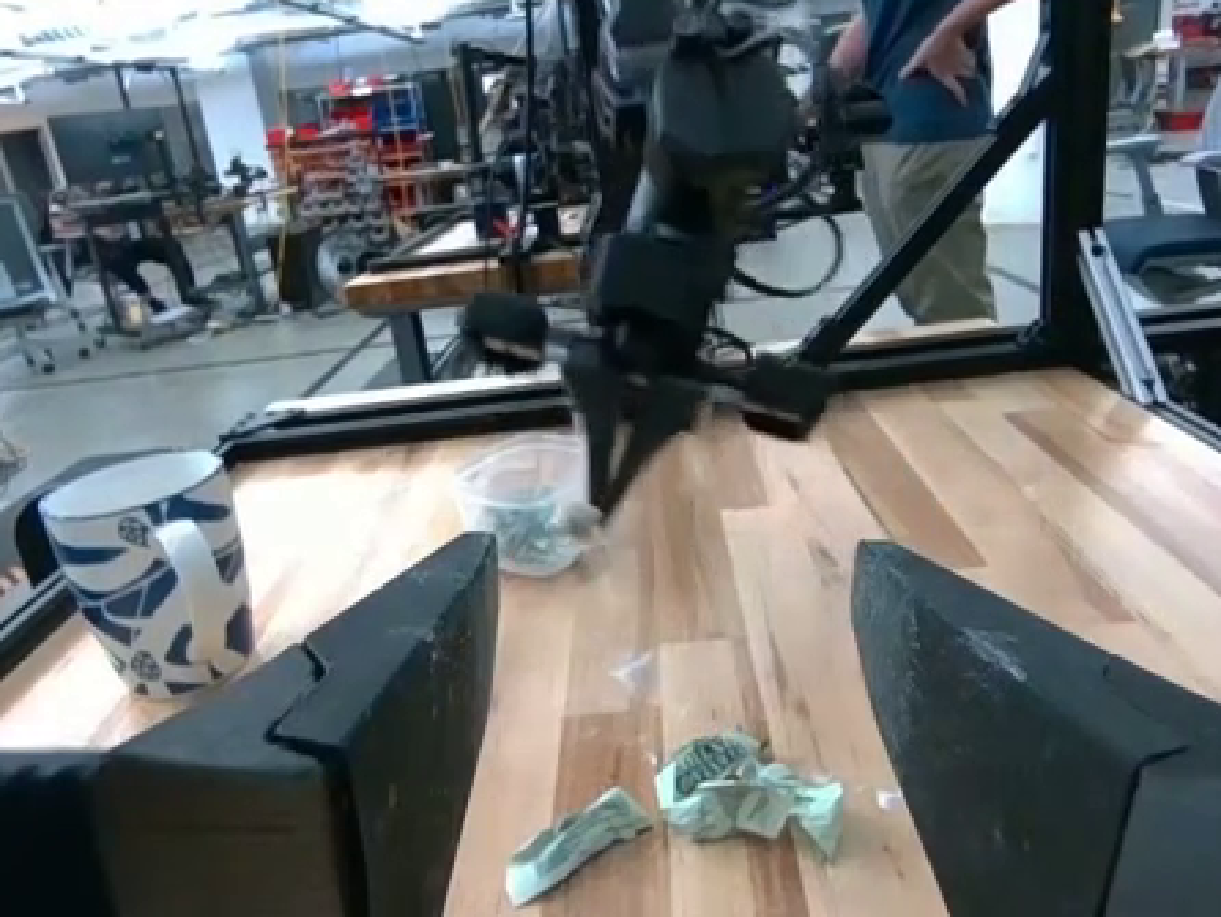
Question: Need the blue-and-white patterned mug's length.
[A] 0.12 m [B] 0.06 m [C] 0.23 m [D] 0.03 m
Answer: [A]

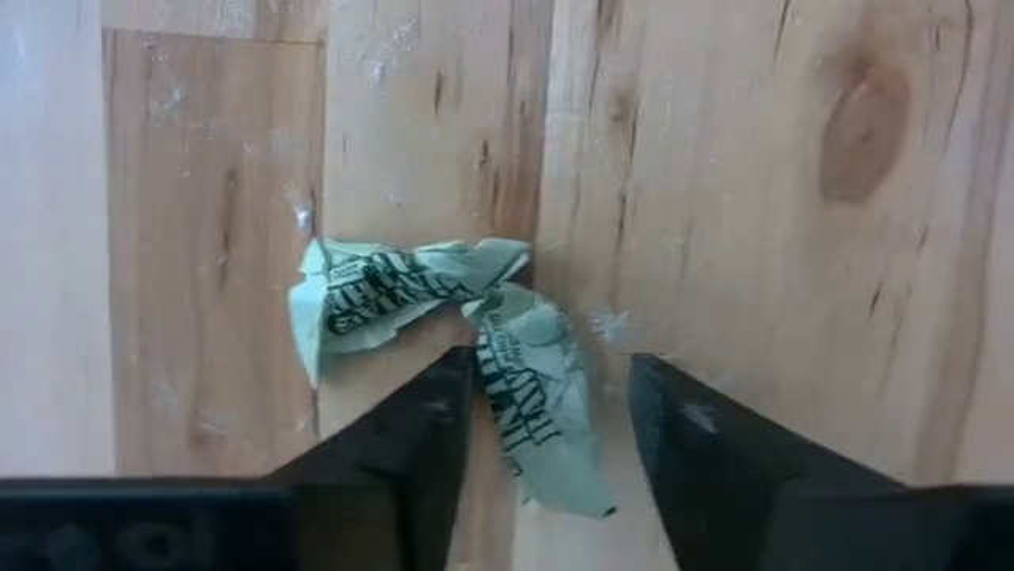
Question: Need the pale green packet located at (533, 367)'s length.
[A] 0.08 m [B] 0.04 m [C] 0.02 m [D] 0.16 m
Answer: [B]

